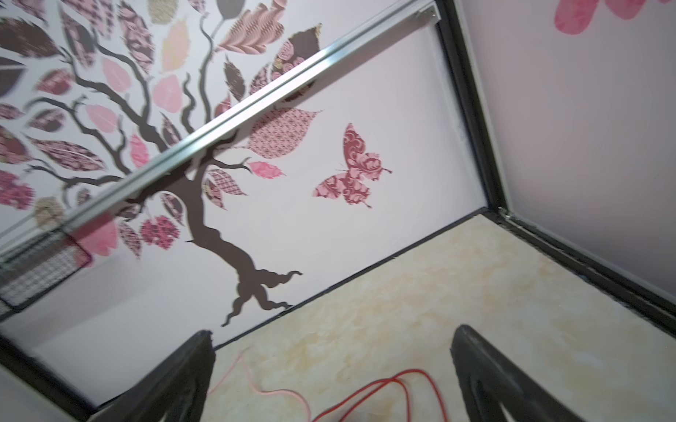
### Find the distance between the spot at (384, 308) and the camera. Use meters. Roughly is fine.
0.48 meters.

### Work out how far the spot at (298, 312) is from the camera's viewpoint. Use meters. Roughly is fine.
0.59 meters.

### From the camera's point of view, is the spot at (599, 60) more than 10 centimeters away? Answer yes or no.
Yes.

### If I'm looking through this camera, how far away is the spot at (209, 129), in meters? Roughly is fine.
0.46 meters.

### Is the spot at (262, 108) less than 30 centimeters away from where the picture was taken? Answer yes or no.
No.

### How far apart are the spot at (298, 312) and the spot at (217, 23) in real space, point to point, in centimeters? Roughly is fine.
58 centimeters.

